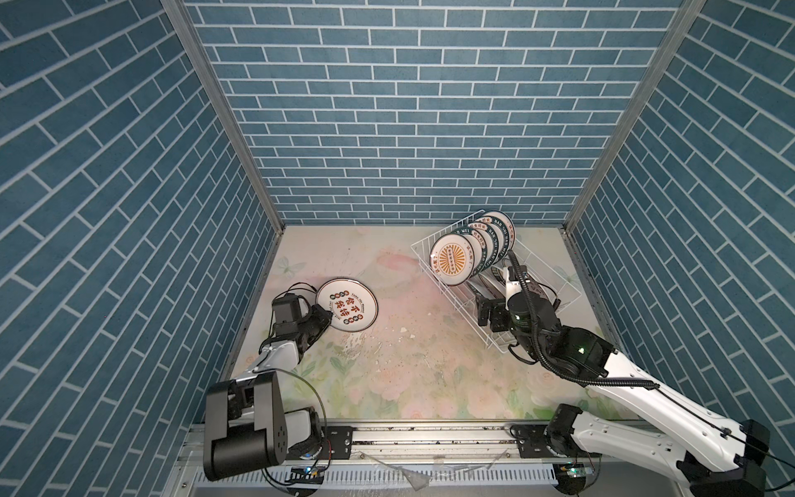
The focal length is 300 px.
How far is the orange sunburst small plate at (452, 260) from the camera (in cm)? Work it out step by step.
Actual span: about 17.8 cm
Opposite edges: (452, 234), (452, 286)
Span in the image = 286 - 234 = 52 px
Distance = focal length * actual span / span in the image = 300 * 17.8 / 52 = 102.7 cm
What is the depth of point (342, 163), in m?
1.049
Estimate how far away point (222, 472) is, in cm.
40.7
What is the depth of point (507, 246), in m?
1.028
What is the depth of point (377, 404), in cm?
81.3
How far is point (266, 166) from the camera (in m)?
1.059
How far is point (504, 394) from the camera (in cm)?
83.3
